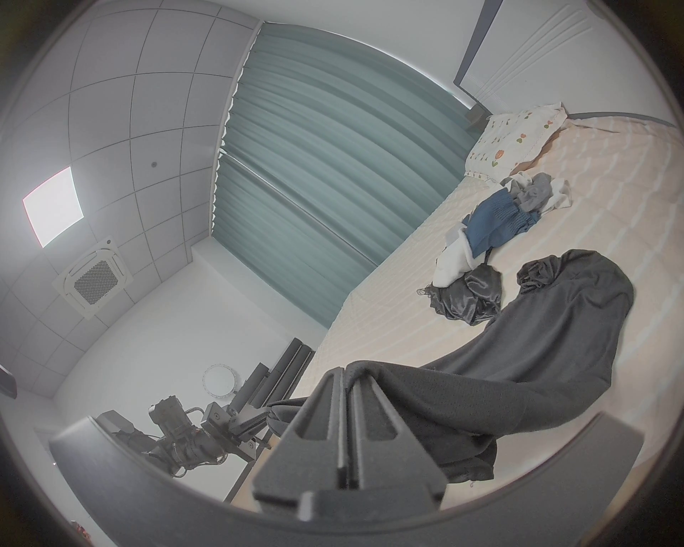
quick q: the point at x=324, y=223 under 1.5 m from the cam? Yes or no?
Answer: no
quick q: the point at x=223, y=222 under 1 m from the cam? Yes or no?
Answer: no
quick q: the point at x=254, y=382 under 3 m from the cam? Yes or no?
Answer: yes
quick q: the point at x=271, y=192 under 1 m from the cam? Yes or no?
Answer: no
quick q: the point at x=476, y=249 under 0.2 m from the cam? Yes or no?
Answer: no
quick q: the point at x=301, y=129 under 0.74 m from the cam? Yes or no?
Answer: no
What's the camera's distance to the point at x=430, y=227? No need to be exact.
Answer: 1.1 m
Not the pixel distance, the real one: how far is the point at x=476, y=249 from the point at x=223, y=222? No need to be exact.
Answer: 3.3 m
